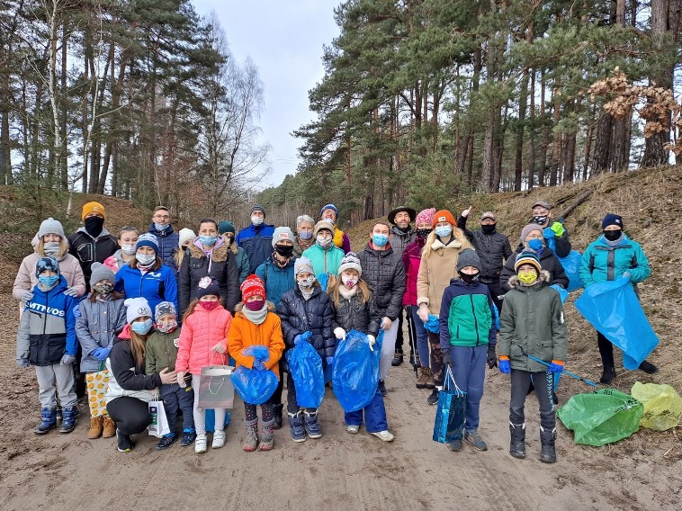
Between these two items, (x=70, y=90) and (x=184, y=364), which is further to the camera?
(x=70, y=90)

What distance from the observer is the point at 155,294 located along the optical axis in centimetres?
445

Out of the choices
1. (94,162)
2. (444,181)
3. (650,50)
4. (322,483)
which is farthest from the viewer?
(94,162)

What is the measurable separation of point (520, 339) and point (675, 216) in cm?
703

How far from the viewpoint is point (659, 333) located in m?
5.46

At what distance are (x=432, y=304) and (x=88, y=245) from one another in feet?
14.4

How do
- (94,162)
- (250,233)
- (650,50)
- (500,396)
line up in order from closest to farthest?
(500,396) → (250,233) → (650,50) → (94,162)

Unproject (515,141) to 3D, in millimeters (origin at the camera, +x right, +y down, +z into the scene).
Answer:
(13051, -8522, 29204)

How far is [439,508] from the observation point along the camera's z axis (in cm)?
294

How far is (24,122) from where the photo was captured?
13.7 metres

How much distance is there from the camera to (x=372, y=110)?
2290cm

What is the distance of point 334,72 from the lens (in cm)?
2300

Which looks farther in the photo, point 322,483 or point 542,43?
point 542,43

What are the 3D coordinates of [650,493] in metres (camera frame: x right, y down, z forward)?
(2.45, 1.88, 3.08)

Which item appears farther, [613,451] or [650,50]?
[650,50]

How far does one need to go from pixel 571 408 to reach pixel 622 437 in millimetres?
465

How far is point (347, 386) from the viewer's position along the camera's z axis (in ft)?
12.6

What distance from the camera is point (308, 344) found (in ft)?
12.6

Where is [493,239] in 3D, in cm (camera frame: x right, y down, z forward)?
(223, -23, 570)

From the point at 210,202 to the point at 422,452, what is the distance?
60.9ft

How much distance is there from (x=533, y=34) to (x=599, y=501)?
18.8 meters

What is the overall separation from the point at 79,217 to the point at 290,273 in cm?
967

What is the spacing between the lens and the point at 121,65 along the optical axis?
70.1ft
